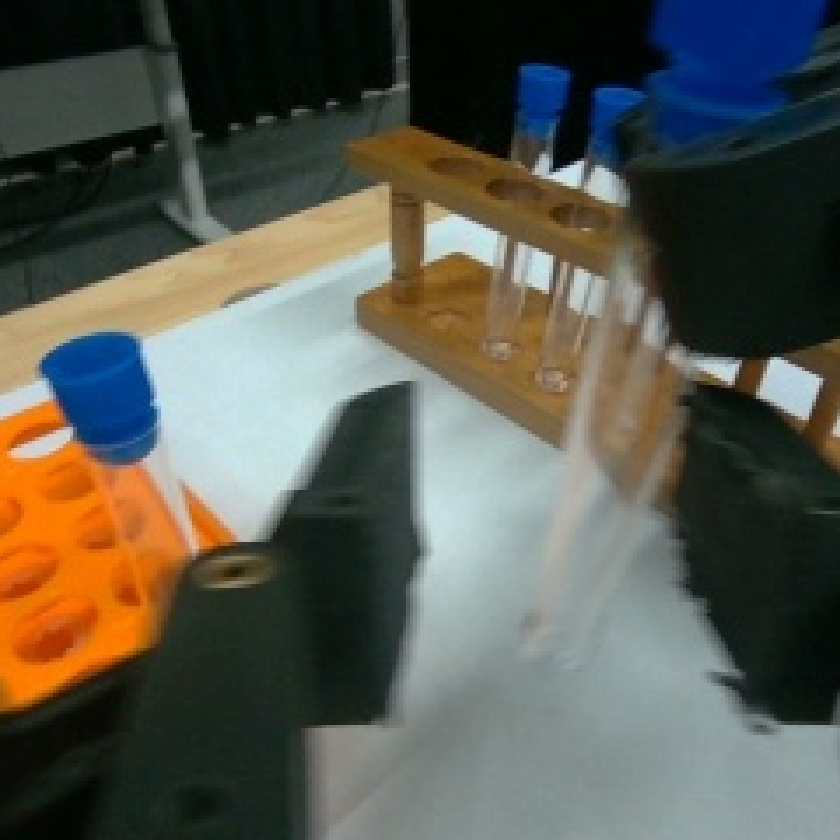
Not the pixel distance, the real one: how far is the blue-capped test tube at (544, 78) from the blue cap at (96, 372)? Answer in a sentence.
The actual distance between the blue-capped test tube at (544, 78) and the blue cap at (96, 372) is close to 18.0 cm.

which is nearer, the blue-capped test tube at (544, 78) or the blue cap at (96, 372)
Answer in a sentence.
When the blue-capped test tube at (544, 78) and the blue cap at (96, 372) are compared by distance to the camera, the closer is the blue cap.

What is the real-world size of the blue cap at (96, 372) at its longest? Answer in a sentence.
Tip to tip, the blue cap at (96, 372) measures about 2.2 cm.

